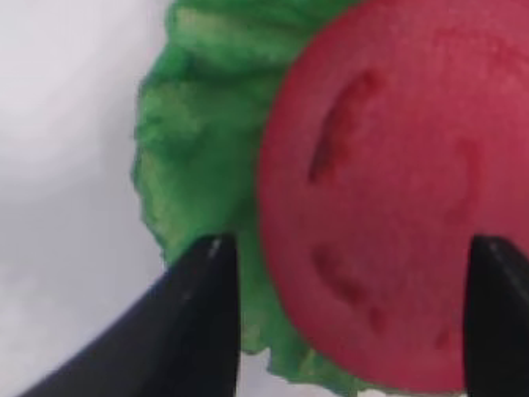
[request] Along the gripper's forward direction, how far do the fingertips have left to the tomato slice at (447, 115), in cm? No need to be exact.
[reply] 3 cm
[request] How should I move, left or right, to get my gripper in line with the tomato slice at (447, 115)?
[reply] right
